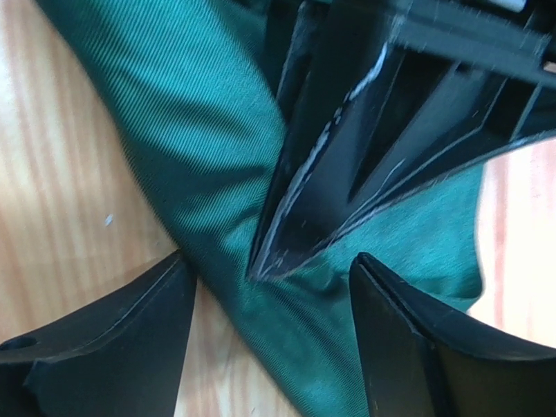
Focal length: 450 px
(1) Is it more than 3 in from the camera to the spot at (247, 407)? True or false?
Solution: true
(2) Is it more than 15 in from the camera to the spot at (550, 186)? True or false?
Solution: false
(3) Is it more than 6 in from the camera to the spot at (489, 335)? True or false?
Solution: false
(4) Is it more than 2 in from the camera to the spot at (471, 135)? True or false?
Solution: true
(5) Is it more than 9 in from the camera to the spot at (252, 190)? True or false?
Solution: false
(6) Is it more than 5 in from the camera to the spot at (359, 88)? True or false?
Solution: false
